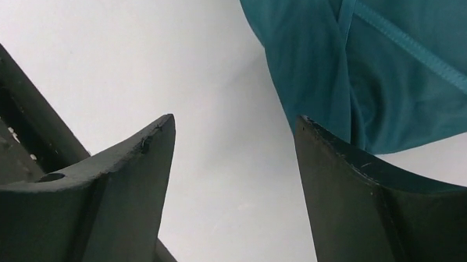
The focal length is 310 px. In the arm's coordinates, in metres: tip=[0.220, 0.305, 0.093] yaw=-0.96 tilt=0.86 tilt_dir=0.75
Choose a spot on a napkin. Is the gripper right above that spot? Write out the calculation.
Napkin: at (373, 15)
Where the gripper would land: (250, 105)
Error right in the picture ≈ 0.084 m
Error up in the picture ≈ 0.062 m
Picture right, in the arm's axes = (cos(yaw), sin(yaw)) = (cos(-0.96), sin(-0.96)) = (0.574, -0.819)
Picture up, in the arm's axes = (-sin(yaw), cos(yaw)) = (0.819, 0.574)
Move = error right × picture right + error up × picture up = 0.084 × (0.574, -0.819) + 0.062 × (0.819, 0.574) = (0.099, -0.033) m
Goal = tip + move = (0.220, 0.305) + (0.099, -0.033) = (0.319, 0.272) m
Length of the move = √(0.099² + (-0.033)²) = 0.104 m
Lined up (within 0.02 m)? 0.104 ≥ 0.02, so no
